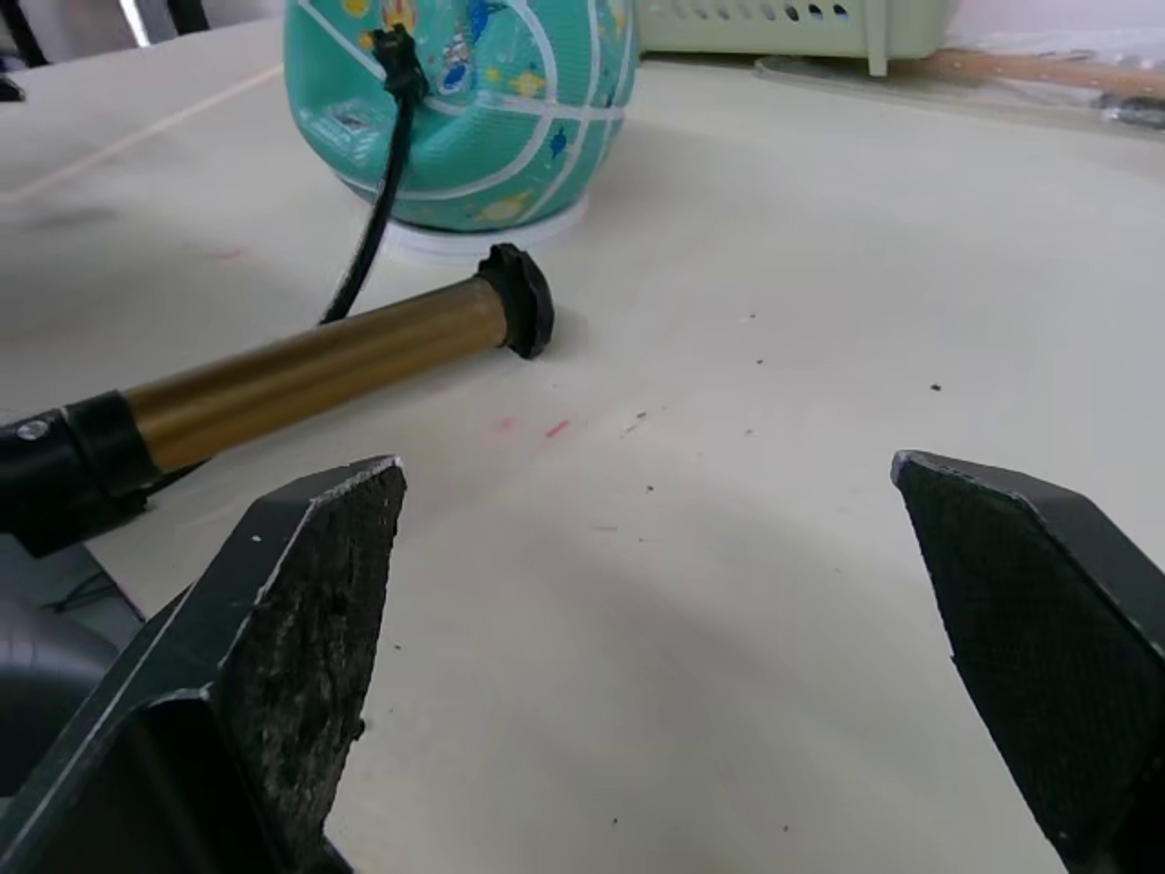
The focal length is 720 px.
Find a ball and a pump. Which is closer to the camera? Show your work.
Ball: at (461, 95), depth ≈ 28.6 cm
Pump: at (299, 383), depth ≈ 23.6 cm
Comparison: 23.6 < 28.6
Closer: pump
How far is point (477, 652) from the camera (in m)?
0.193
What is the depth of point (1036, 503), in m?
0.073
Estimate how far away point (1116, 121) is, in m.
0.454
